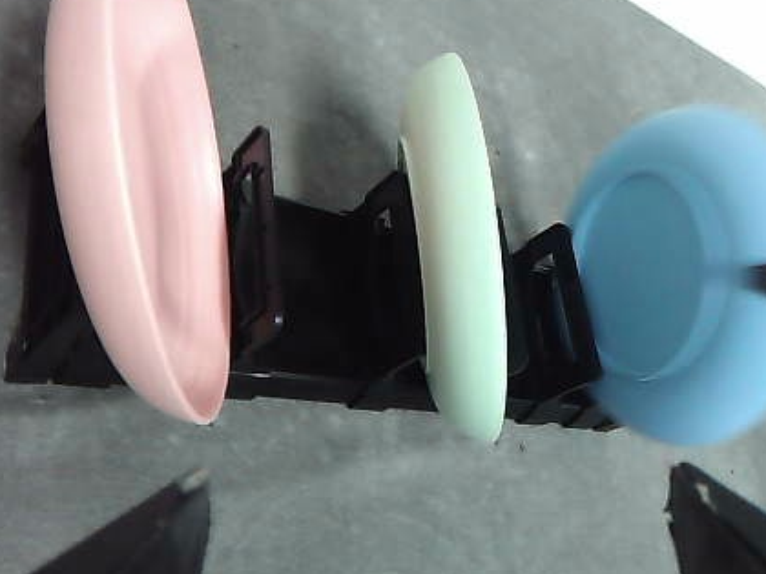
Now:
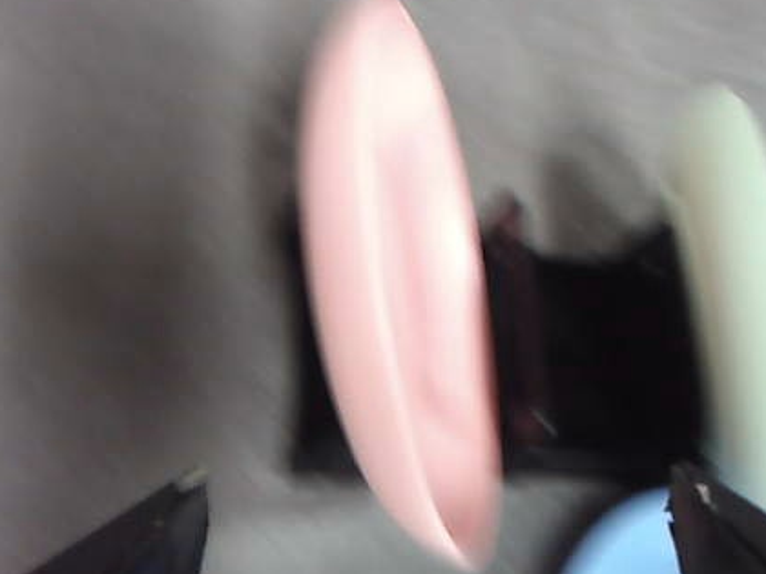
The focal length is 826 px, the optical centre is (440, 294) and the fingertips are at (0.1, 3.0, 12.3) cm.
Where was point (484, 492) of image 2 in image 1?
[214, 386]
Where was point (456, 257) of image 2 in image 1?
[200, 184]
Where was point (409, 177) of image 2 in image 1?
[158, 104]
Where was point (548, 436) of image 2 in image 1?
[278, 331]
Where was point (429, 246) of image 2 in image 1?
[174, 172]
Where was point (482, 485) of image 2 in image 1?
[214, 378]
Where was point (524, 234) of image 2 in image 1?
[264, 160]
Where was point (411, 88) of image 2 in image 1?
[163, 16]
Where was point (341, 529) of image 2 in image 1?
[66, 429]
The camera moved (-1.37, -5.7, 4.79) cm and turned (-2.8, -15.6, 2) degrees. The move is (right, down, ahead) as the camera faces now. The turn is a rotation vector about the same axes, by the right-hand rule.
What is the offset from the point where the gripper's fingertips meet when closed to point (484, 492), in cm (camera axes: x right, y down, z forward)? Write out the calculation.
In image 1: (214, 386)
Lens distortion: small
Without the rotation = (214, 386) rotated by (2.8, 15.6, -2) degrees = (447, 346)
Disparity in y = 346 - 492 = -146 px
Pixels from centre = 346 - 294 = 52 px
Depth = (focal length × move down - pixels from centre × move ahead) / disparity = (826 × (-5.7) - 52 × 4.79) / (-146) = (-4708.2 - 249.08) / (-146) = -4957.28 / (-146) = 34.0 cm
Right of the camera = (x - centre x) × depth / focal length = (484 - 440) × 34.0 / 826 = 1.8 cm
Down from the camera = (y - centre y) × depth / focal length = (492 - 294) × 34.0 / 826 = 8.2 cm
Offset = (right, down, depth) - fingertips = (1.8, 8.2, 34.0) - (0.1, 3.0, 12.3) = (1.7, 5.2, 21.7) cm
Between the fingers? no
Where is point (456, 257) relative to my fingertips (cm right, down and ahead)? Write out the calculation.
In image 1: (200, 184)
Lens distortion: small
Without the rotation = (200, 184) rotated by (2.8, 15.6, -2) degrees = (426, 152)
Disparity in y = 152 - 257 = -105 px
Pixels from centre = 152 - 294 = -142 px
Depth = (focal length × move down - pixels from centre × move ahead) / disparity = (826 × (-5.7) - (-142) × 4.79) / (-105) = (-4708.2 - (-680.18)) / (-105) = -4028.02 / (-105) = 38.4 cm
Right of the camera = (x - centre x) × depth / focal length = (456 - 440) × 38.4 / 826 = 0.7 cm
Down from the camera = (y - centre y) × depth / focal length = (257 - 294) × 38.4 / 826 = -1.7 cm
Offset = (right, down, depth) - fingertips = (0.7, -1.7, 38.4) - (0.1, 3.0, 12.3) = (0.6, -4.7, 26.1) cm
Between the fingers? no
